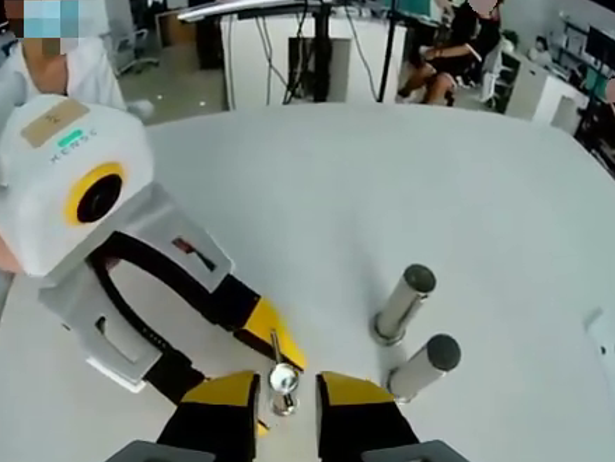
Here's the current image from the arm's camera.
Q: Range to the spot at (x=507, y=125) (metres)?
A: 0.497 m
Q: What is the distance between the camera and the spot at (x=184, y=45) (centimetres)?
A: 356.0 cm
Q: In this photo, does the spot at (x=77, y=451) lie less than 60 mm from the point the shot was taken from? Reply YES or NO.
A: NO
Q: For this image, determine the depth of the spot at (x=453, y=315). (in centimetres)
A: 20.4 cm
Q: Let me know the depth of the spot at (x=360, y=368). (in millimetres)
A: 175 mm
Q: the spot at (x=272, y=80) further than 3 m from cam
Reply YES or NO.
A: NO
